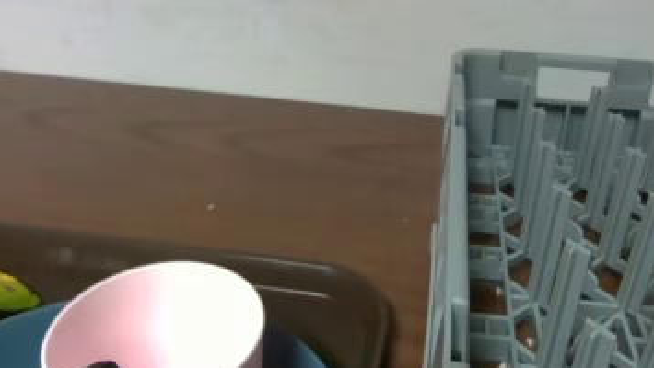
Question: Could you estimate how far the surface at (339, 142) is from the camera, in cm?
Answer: The depth is 55.5 centimetres.

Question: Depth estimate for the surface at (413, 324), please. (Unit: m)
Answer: 0.345 metres.

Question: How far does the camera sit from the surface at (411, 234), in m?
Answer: It's roughly 0.425 metres from the lens.

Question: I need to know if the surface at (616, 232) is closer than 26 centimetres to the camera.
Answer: no

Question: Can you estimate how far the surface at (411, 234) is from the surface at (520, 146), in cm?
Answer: approx 12.5 centimetres

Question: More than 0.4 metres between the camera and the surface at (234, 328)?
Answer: no

